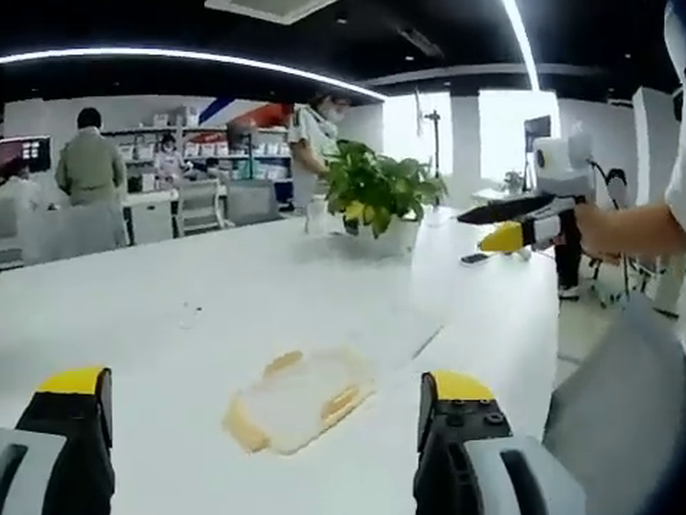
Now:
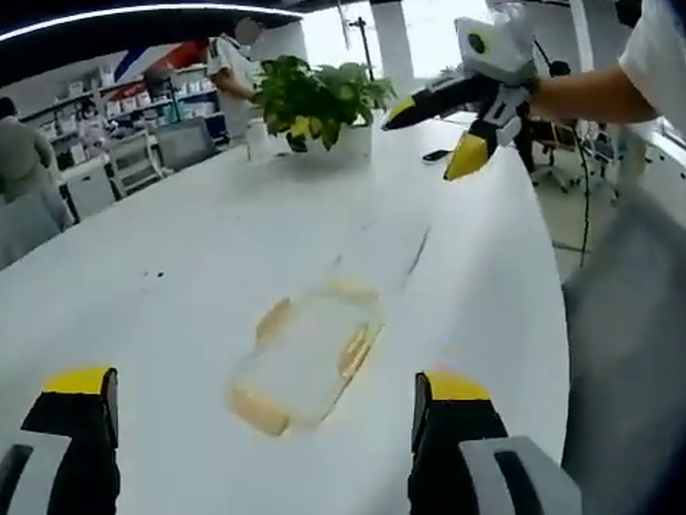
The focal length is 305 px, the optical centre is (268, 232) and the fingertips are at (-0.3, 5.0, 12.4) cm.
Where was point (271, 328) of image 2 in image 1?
[277, 370]
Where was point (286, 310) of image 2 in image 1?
[296, 359]
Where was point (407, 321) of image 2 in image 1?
[396, 393]
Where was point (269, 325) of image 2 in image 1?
[277, 368]
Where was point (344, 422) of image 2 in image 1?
[317, 457]
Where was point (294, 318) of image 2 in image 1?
[299, 367]
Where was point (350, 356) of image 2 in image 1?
[334, 406]
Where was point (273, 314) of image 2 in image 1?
[283, 360]
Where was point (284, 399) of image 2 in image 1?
[269, 427]
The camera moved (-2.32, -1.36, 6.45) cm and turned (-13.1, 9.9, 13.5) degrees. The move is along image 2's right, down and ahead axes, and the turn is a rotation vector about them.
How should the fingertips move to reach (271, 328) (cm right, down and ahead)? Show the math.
Same point in image 1: (277, 370)
Lens distortion: too large to triangulate
Depth by eye ~ 30.9 cm
Right of the camera ~ 0.3 cm
Down from the camera ~ 10.1 cm
Offset = (right, down, depth) - fingertips = (0.3, 10.1, 30.9) - (-0.3, 5.0, 12.4) = (0.6, 5.1, 18.5) cm
Is that point where the fingertips would close? no
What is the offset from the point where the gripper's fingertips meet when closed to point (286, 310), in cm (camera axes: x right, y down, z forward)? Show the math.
Same point in image 1: (296, 359)
Lens distortion: too large to triangulate
Depth by eye ~ 32.9 cm
Right of the camera ~ 2.1 cm
Down from the camera ~ 8.6 cm
Offset = (right, down, depth) - fingertips = (2.1, 8.6, 32.9) - (-0.3, 5.0, 12.4) = (2.4, 3.6, 20.5) cm
Is that point where the fingertips would close? no
